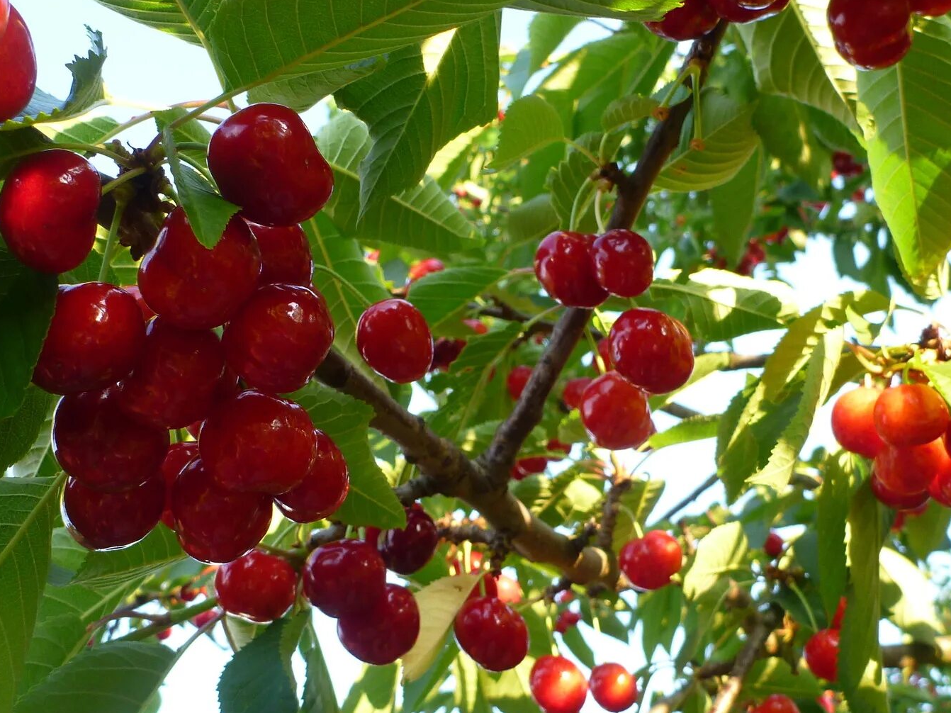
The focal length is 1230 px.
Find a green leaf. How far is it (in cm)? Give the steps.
Pixel: (930, 149)
Edges: (930, 22), (930, 295)
Span in the image = 295 - 22 = 273 px
Physical span: about 7.5 cm
Depth = focal length * physical span / span in the image = 1230 * 7.5 / 273 = 33.8 cm
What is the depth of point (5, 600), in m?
0.263
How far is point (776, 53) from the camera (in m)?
0.361
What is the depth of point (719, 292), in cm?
40.9
